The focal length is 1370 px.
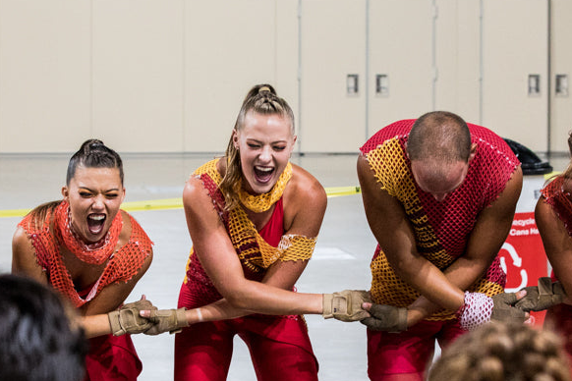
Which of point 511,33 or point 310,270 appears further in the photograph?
point 511,33

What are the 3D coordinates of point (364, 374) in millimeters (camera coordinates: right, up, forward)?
(462, -1089, 8077)

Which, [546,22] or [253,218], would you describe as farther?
[546,22]

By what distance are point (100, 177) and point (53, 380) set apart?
2767 millimetres

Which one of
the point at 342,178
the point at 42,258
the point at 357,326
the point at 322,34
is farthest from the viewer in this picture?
the point at 322,34

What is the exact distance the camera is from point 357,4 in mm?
21894

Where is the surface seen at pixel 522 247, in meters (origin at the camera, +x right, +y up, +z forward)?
(1.35, -0.33, 7.89)

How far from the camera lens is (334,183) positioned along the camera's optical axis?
17837 mm

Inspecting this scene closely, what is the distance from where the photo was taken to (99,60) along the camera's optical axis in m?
21.7

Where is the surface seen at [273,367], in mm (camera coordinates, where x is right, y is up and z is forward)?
(-43, -626, 4817)

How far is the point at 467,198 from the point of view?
190 inches

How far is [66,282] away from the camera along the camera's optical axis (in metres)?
4.69

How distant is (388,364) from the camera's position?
193 inches

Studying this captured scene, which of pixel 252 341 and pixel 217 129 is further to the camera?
pixel 217 129

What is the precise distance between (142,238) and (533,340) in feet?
9.84

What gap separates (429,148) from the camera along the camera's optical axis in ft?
15.0

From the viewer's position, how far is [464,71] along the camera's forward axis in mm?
22520

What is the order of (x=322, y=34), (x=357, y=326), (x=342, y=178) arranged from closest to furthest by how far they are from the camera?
(x=357, y=326), (x=342, y=178), (x=322, y=34)

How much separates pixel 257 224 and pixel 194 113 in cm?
1726

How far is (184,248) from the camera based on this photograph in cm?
1205

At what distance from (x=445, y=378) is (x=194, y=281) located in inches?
123

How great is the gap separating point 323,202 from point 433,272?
0.46m

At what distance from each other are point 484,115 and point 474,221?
17930 mm
